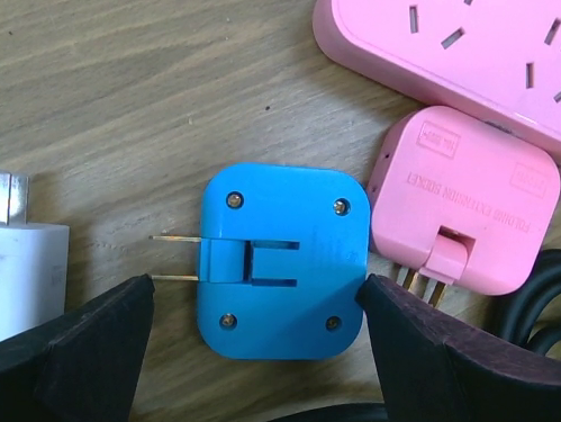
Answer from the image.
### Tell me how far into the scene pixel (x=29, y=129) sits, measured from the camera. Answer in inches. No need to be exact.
6 in

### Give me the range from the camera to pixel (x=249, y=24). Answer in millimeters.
159 mm

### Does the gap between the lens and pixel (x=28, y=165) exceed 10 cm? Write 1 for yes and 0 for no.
1

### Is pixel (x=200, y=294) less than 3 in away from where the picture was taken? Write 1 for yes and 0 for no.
0

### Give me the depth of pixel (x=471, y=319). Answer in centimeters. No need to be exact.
17 cm

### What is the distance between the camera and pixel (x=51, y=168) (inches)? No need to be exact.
6 in

